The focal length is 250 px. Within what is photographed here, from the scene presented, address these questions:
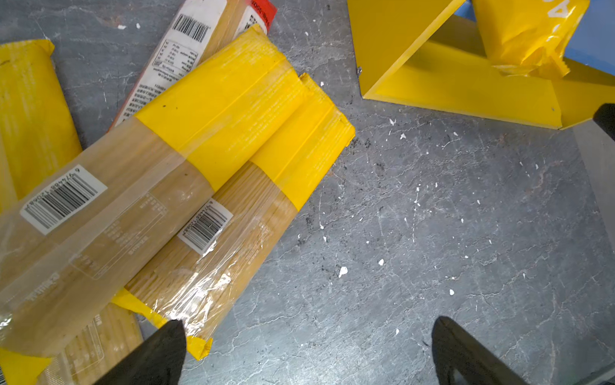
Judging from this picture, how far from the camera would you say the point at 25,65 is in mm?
192

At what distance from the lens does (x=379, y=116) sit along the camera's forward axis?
0.348 metres

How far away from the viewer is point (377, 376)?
264 millimetres

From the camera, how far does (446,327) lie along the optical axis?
0.283ft

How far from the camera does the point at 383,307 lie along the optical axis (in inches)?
11.17

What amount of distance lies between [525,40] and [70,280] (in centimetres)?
33.5

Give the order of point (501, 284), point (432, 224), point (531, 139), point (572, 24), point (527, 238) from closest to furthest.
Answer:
point (572, 24)
point (432, 224)
point (501, 284)
point (527, 238)
point (531, 139)

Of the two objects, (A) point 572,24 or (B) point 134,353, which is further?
(A) point 572,24

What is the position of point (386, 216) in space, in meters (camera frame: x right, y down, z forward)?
(0.098, 0.027, 0.314)

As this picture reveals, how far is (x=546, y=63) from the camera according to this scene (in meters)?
0.199

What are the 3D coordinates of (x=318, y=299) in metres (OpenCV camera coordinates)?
(0.011, 0.102, 0.260)

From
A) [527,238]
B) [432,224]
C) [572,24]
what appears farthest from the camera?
[527,238]

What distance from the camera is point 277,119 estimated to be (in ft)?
0.778

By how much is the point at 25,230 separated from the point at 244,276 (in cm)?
13.7

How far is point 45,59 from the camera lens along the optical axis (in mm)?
204

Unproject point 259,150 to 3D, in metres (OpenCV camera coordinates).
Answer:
(-0.045, -0.037, 0.239)

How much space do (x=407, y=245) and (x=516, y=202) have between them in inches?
9.90

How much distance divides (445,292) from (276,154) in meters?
0.268

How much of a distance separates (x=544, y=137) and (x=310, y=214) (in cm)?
53.9

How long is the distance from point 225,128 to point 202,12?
0.129 meters

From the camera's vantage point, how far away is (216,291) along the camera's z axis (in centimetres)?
20.3

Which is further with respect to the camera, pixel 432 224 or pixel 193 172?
pixel 432 224

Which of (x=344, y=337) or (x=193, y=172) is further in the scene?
(x=344, y=337)
